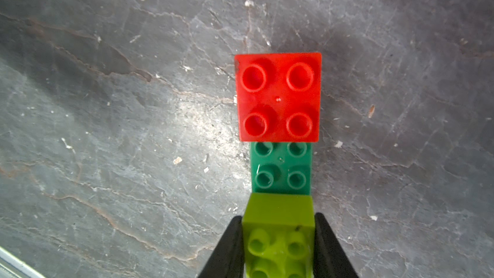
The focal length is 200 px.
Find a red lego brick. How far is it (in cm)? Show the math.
Location: (277, 79)
Opposite edges: (237, 99), (320, 97)
Apparent size = sqrt((320 - 237)^2 + (99 - 97)^2) = 83 px
Real size: about 3.0 cm
Distance = focal length * real size / apparent size = 200 * 3.0 / 83 = 7.2 cm
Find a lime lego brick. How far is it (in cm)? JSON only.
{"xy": [279, 226], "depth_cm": 8.3}
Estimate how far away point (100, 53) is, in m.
0.11
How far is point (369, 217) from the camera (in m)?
0.13
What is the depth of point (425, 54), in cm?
10.2
